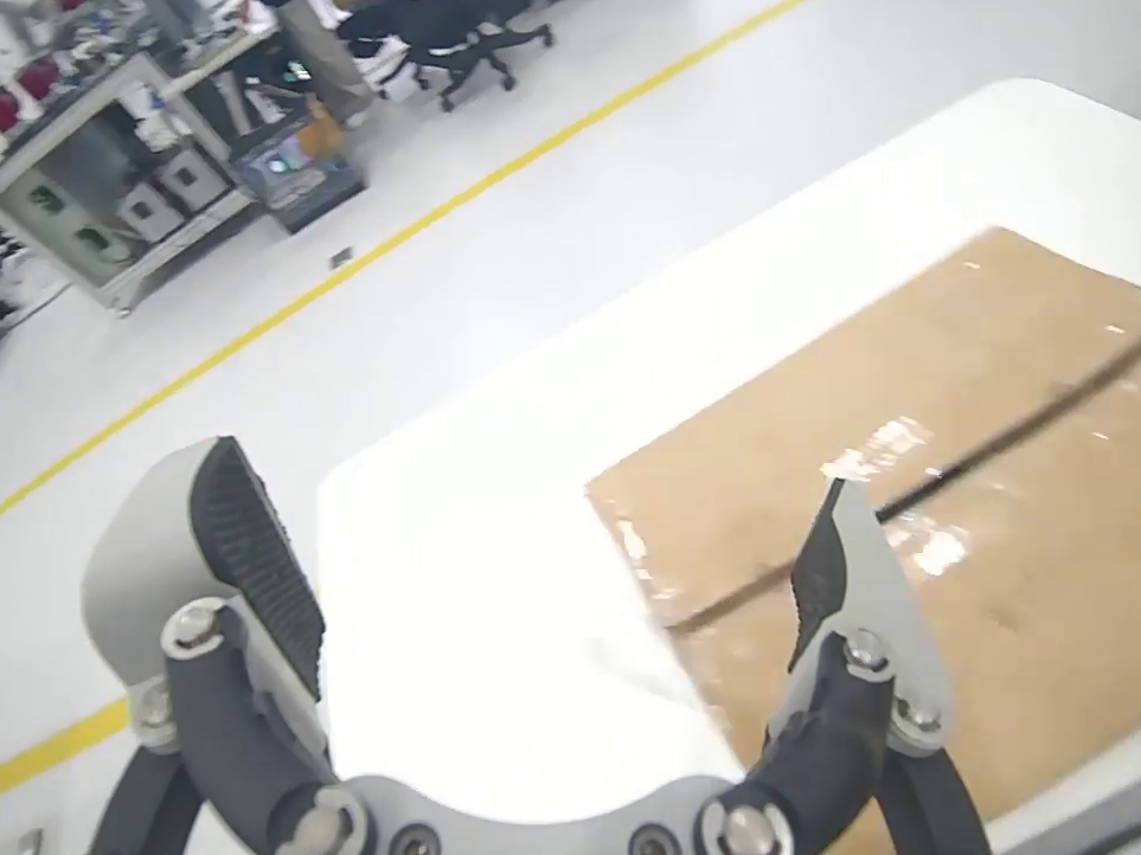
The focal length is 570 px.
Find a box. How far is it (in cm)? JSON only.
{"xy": [1097, 489], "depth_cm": 24.3}
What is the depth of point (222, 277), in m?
2.988
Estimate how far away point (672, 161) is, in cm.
196.6
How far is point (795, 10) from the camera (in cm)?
219.4
